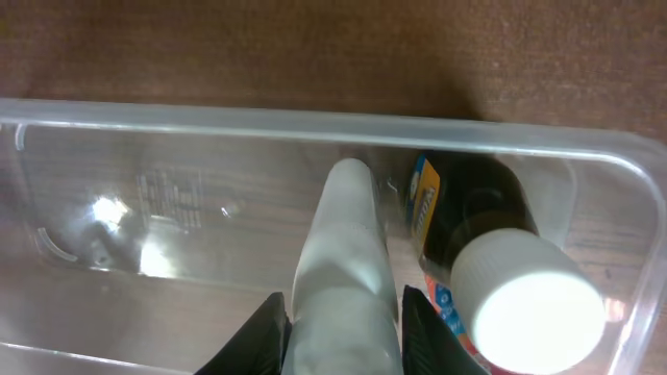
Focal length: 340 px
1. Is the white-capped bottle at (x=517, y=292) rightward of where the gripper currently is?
yes
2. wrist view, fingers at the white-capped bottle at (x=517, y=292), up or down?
up
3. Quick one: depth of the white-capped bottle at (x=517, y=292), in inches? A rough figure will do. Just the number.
3
